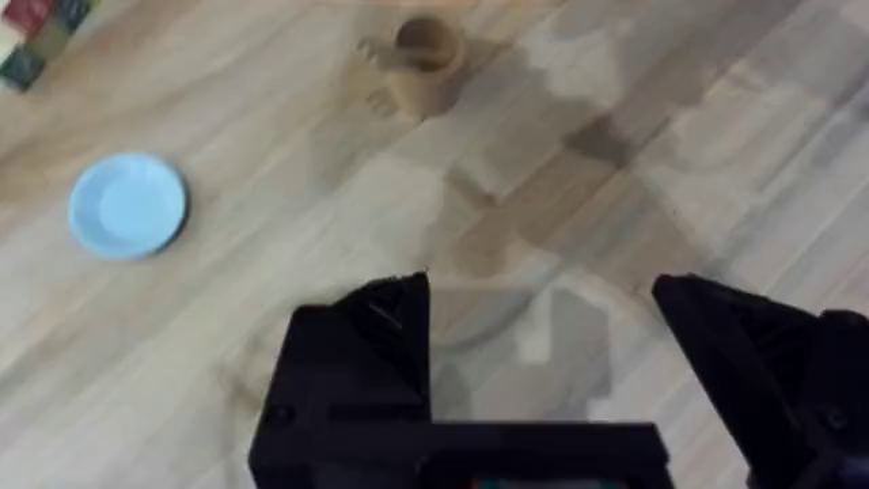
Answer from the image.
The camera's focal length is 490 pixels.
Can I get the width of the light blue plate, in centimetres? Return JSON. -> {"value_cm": 8.4}
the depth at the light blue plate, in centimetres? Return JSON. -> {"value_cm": 36.1}
